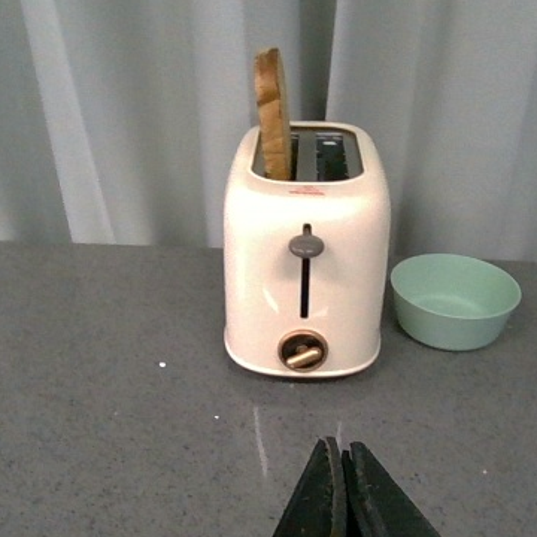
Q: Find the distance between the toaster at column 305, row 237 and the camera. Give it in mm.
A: 404 mm
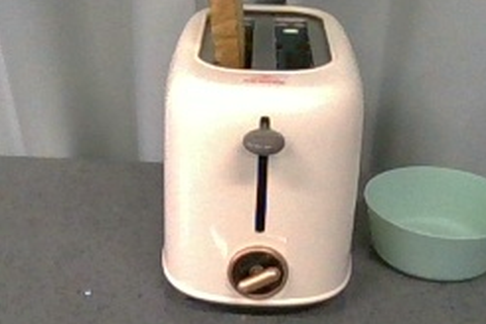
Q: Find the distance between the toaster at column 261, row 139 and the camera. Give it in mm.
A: 459 mm
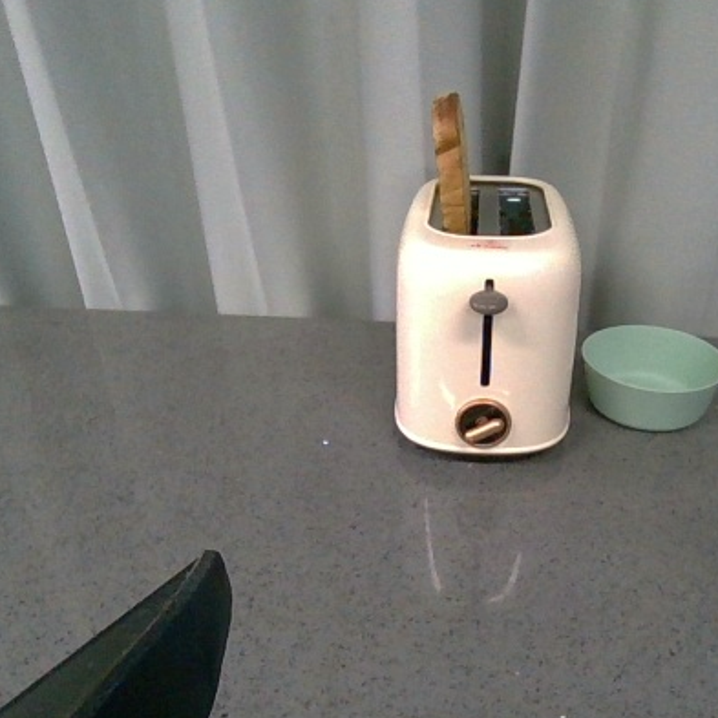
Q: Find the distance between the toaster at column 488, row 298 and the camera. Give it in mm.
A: 457 mm
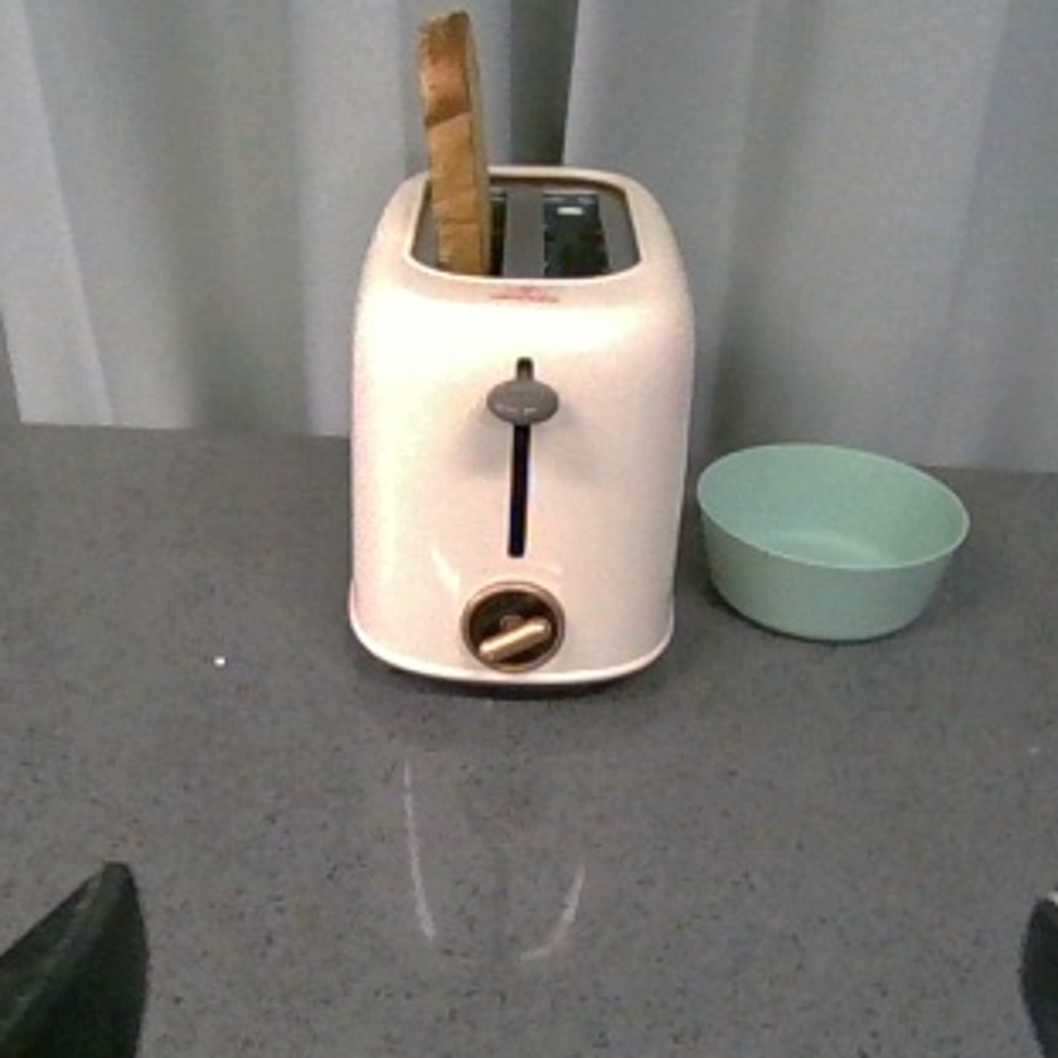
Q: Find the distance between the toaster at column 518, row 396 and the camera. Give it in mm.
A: 452 mm
